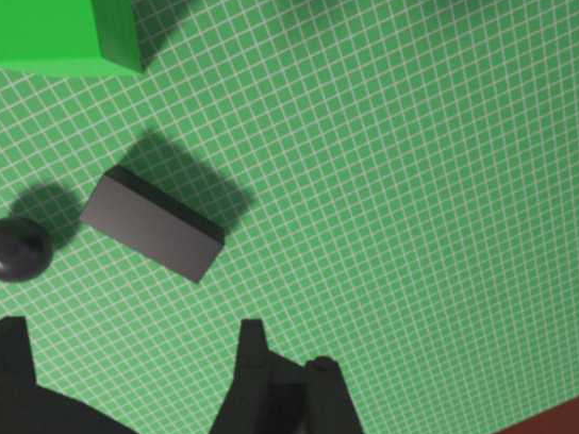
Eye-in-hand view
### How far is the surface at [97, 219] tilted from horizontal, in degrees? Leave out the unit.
0

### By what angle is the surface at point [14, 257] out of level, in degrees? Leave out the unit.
23

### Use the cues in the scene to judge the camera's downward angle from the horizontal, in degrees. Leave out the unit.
70

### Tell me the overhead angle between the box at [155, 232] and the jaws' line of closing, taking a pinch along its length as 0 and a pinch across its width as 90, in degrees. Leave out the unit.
35

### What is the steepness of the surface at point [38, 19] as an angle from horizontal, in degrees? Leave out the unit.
0

